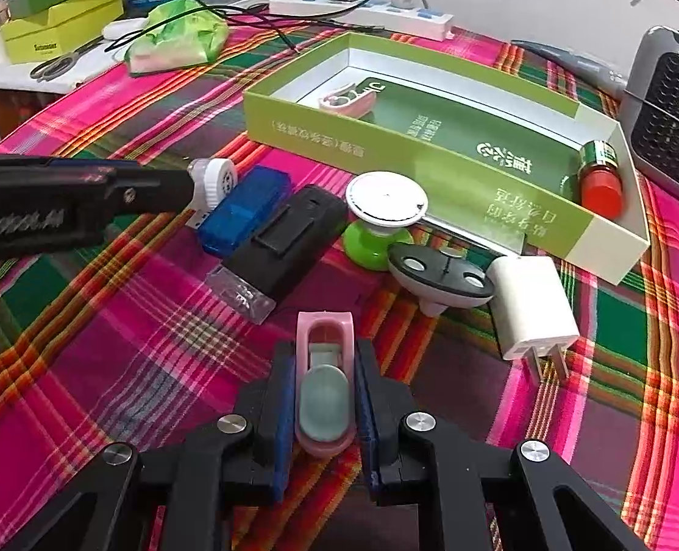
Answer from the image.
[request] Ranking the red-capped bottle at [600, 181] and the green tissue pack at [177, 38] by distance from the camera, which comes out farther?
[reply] the green tissue pack
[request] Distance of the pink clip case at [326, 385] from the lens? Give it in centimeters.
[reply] 10.3 cm
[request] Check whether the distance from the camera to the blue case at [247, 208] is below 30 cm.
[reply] yes
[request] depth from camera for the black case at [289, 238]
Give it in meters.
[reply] 0.148 m
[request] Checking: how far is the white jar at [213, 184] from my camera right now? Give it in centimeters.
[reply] 16.2 cm
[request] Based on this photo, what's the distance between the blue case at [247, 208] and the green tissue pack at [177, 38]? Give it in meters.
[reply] 0.246 m
